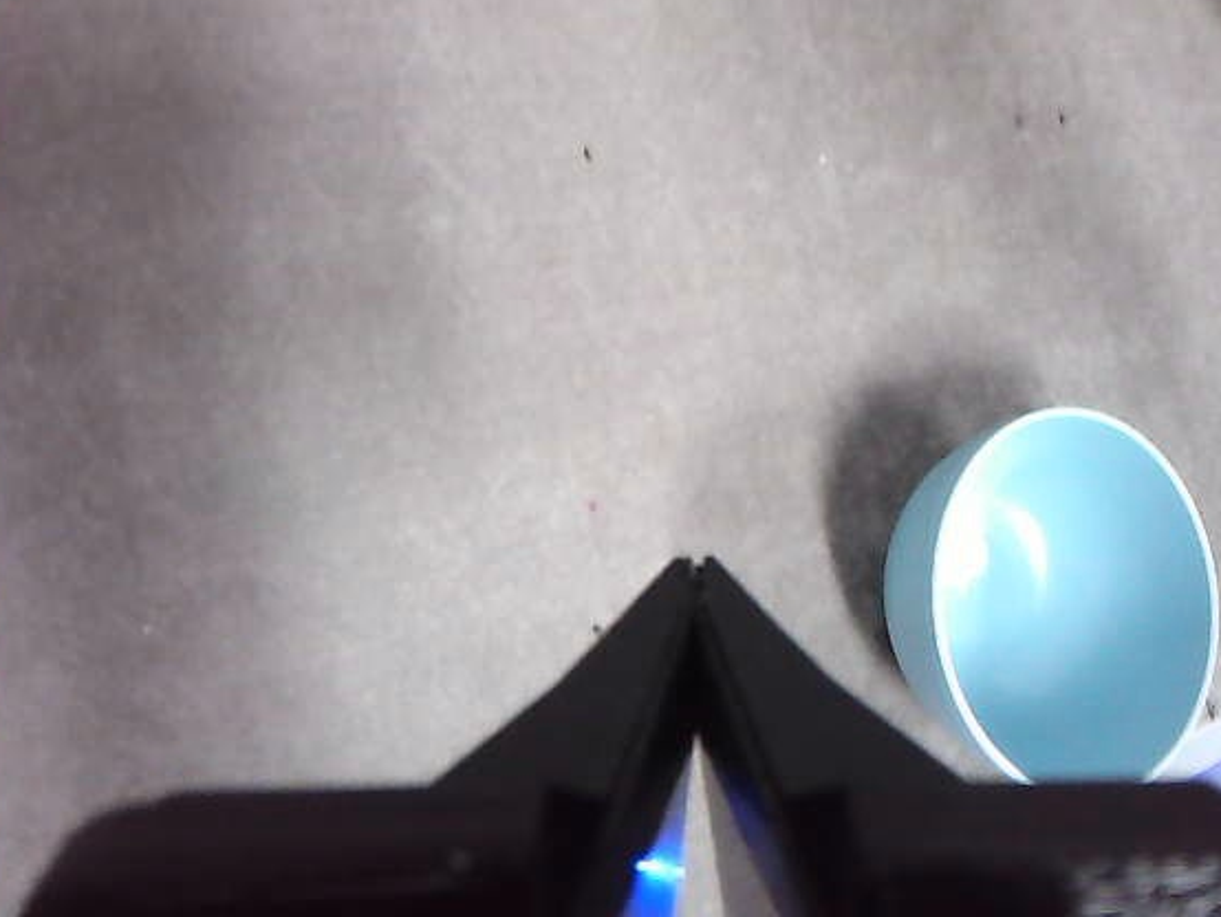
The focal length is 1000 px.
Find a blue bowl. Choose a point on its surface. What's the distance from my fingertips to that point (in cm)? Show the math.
Where the fingertips would meet: at (701, 629), depth ~ 12.3 cm
Blue bowl: at (1052, 569), depth ~ 37.1 cm
Forward = object depth - fingertip depth = 37.1 - 12.3 = 24.8 cm
Right of the fingertips ~ 13.2 cm
Down from the fingertips ~ 3.7 cm
Straight-line distance = sqrt(forward**2 + right**2 + down**2) = sqrt(24.8**2 + 13.2**2 + 3.7**2) = 28.3 cm
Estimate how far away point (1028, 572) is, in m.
0.373
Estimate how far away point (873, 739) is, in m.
0.085
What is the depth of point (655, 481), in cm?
31.5
